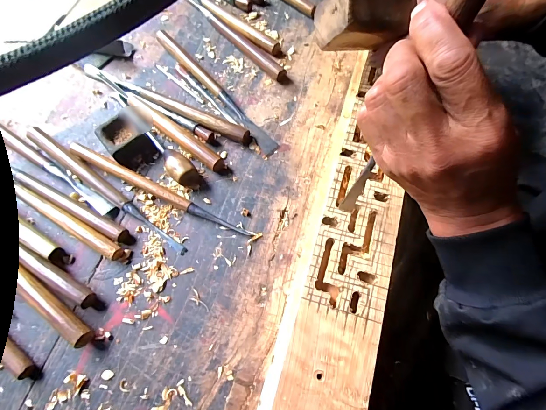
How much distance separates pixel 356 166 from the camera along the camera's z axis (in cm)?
31.0

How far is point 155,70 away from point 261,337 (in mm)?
375

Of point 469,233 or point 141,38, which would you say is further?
point 141,38

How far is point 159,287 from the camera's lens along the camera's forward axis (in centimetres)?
30.3

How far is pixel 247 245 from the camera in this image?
0.314m

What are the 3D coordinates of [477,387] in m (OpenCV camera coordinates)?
(0.178, 0.159, 0.259)

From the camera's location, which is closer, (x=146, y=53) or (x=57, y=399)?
(x=57, y=399)

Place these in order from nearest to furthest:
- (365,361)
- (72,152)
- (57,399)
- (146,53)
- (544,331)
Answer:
(544,331) → (365,361) → (57,399) → (72,152) → (146,53)

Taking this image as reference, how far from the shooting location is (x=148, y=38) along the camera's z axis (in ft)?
1.444

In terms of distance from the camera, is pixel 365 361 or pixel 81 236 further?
pixel 81 236

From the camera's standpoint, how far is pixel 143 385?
272 millimetres

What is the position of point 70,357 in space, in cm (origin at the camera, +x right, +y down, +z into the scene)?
(-19.5, 14.7, 28.5)

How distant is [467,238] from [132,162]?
352 mm

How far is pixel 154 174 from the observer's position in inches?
14.08

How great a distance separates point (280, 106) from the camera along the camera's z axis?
381 mm

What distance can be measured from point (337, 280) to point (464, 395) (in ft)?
0.744

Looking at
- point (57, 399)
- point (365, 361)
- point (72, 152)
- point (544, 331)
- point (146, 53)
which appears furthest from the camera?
point (146, 53)

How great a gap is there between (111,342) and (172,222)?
0.425ft

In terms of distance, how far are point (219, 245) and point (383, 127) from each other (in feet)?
0.666

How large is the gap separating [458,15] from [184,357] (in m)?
0.328

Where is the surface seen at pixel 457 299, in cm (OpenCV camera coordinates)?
(15.0, 7.7, 24.3)

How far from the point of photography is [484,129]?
0.163 metres

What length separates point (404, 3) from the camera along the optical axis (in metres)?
0.288
